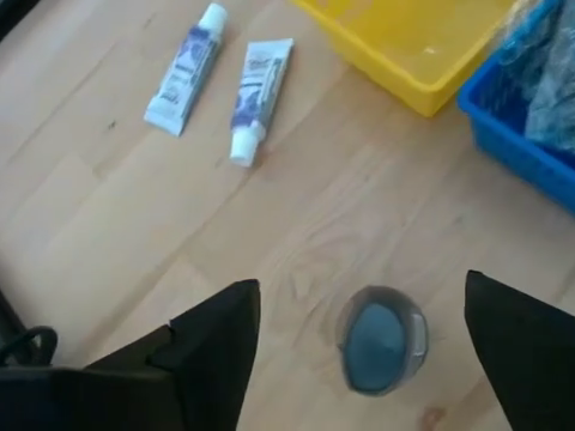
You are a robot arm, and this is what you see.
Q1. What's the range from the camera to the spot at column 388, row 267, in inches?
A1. 9 in

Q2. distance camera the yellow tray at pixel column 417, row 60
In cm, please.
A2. 25 cm

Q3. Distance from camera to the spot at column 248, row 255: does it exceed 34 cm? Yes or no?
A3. no

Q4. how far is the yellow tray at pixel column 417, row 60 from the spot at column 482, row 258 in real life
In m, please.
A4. 0.14 m

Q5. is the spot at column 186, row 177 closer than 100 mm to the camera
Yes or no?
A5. no

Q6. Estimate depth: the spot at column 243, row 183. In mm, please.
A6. 272 mm

